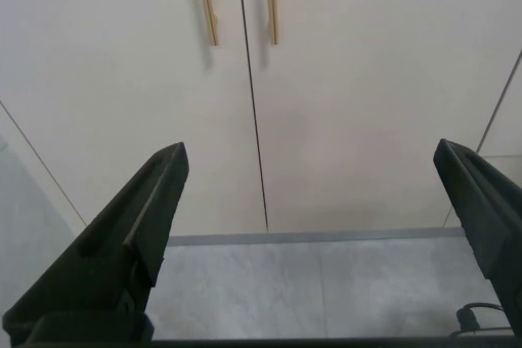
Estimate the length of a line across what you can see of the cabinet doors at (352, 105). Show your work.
Real span: about 37.0 cm
Endpoints: (256, 105), (494, 105)
Span in pixels = 494 - 256 = 238 px
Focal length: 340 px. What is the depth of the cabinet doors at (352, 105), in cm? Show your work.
Depth = focal length * real span / span in pixels = 340 * 37.0 / 238 = 52.9 cm
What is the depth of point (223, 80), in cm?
47.2
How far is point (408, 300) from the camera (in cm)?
74.3
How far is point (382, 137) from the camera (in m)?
0.55
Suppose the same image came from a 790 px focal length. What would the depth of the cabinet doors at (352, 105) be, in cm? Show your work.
Depth = focal length * real span / span in pixels = 790 * 37.0 / 238 = 122.8 cm
